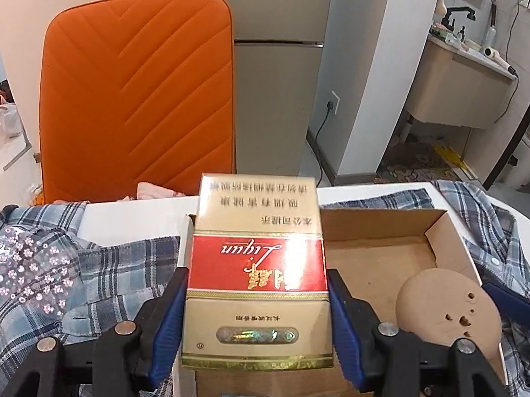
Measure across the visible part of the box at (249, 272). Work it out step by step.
Physical size ≈ 5.3 cm
Edge pixels: (190, 270), (325, 275)
Size in the image = √((325 - 190)² + (275 - 270)²) = 135 px
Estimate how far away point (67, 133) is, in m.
0.409
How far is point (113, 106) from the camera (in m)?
0.393
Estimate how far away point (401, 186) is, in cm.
31.7
